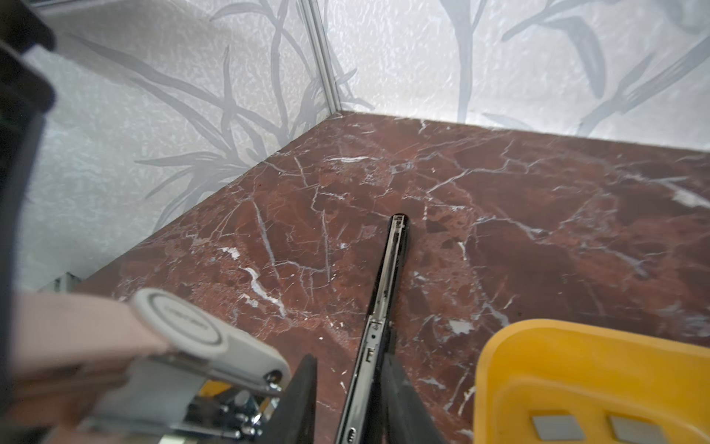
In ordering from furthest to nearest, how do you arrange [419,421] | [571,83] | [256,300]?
[571,83], [256,300], [419,421]

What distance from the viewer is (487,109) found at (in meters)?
0.499

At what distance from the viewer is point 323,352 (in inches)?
10.17

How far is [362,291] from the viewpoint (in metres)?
0.297

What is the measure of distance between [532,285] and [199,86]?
673 mm

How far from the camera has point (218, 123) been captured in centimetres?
58.9

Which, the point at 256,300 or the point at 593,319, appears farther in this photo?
the point at 256,300

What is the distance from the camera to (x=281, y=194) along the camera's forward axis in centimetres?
49.2

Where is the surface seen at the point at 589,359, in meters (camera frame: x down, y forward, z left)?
(0.087, 0.172, -0.168)

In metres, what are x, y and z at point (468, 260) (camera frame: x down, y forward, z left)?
(0.040, 0.290, -0.142)

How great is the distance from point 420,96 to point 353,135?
17.6 cm

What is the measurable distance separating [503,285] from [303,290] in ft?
0.748

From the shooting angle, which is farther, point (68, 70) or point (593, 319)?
point (68, 70)

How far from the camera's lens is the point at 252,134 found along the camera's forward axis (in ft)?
2.136

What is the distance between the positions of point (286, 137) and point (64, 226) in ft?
1.624

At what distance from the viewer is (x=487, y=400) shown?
0.155m

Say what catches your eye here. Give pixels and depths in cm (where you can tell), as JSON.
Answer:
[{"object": "stapler", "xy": [181, 326]}, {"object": "yellow tray", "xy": [538, 339], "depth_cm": 17.4}, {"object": "staples", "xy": [550, 426], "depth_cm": 17.8}]

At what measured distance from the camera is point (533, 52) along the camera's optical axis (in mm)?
406
